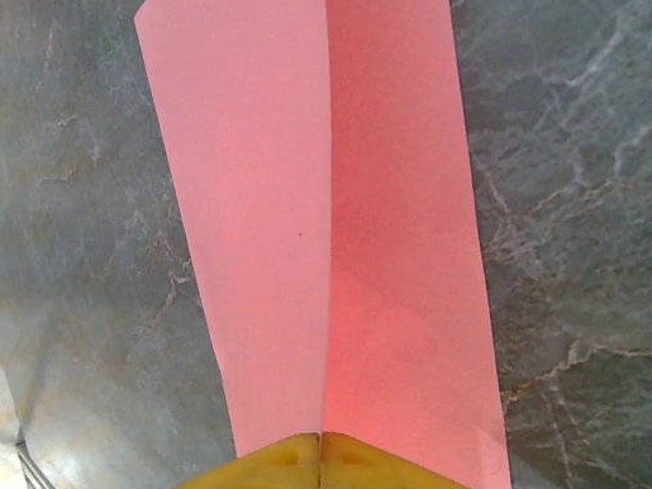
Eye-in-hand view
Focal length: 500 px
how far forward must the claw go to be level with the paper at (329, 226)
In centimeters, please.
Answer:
3.6
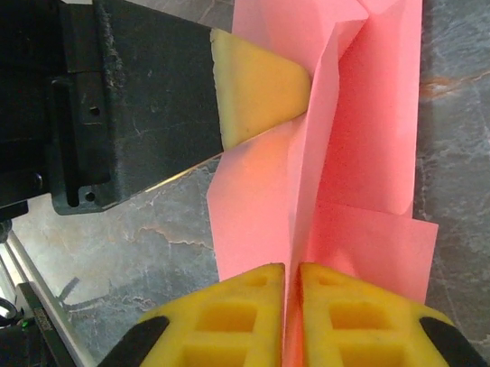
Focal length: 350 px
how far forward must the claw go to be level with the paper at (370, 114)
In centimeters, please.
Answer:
3.4
